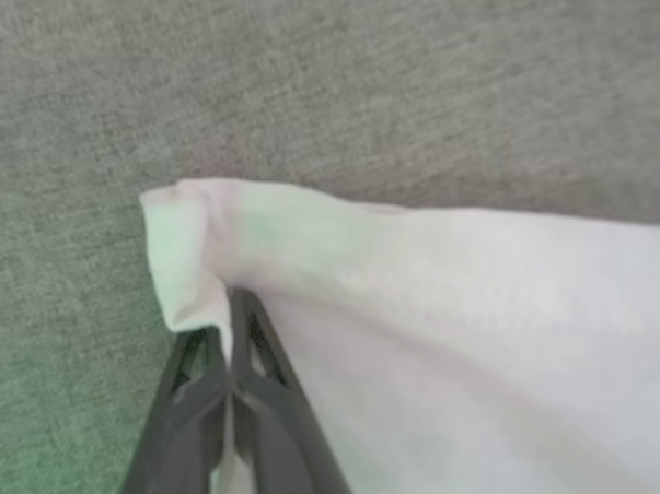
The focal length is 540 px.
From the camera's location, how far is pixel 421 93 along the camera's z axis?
0.092 meters

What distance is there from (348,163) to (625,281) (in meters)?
0.049

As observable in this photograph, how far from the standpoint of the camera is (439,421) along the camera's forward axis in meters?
0.095

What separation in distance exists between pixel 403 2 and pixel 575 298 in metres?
0.056

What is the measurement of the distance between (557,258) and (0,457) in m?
0.102

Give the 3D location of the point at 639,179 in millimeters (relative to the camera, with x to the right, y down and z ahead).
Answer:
(51, -11, 99)

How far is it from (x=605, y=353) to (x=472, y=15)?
6.0cm

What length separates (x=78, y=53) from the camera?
0.084 meters

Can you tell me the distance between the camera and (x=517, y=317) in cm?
9.6

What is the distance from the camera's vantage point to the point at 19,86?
0.273 feet

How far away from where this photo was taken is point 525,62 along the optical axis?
0.309 feet

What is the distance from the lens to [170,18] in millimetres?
86

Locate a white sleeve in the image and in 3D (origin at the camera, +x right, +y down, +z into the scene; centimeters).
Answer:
[517, 369], at (3.1, 2.0, 9.7)

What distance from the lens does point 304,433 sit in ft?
0.225

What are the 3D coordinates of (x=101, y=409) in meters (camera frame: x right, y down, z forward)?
(-0.040, 0.029, 0.090)
